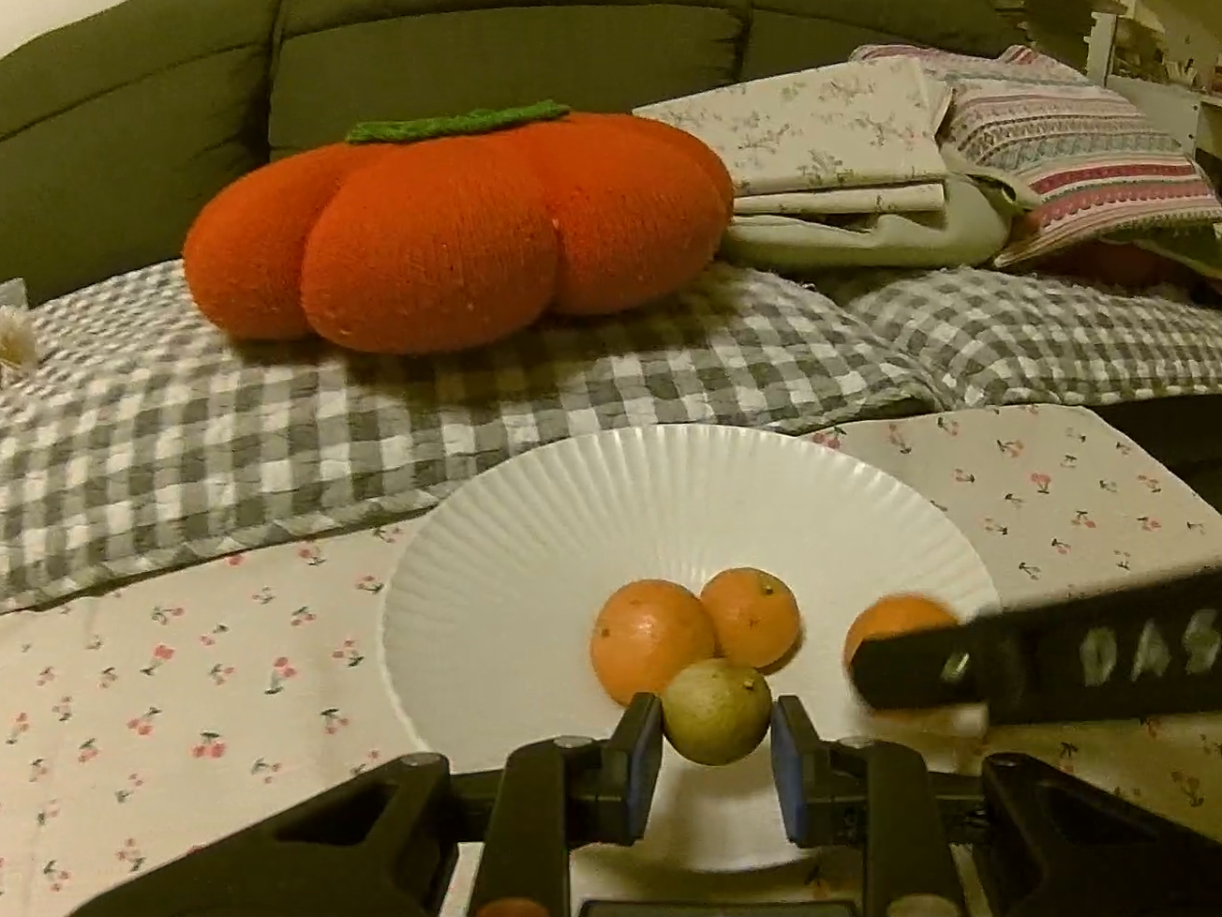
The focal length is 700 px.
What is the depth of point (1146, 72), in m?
1.079
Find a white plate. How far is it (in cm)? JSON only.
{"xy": [502, 564], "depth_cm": 25.2}
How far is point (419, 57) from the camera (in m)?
0.597
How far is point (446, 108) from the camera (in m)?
0.628
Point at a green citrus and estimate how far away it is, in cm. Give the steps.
Location: (715, 712)
Endpoints: (693, 664), (741, 759)
Span in pixels = √((741 − 693)² + (759 − 664)²) = 106 px
Real span ≈ 2.3 cm
Distance from the camera = focal length × real span ÷ span in pixels = 700 × 2.3 ÷ 106 = 15.2 cm
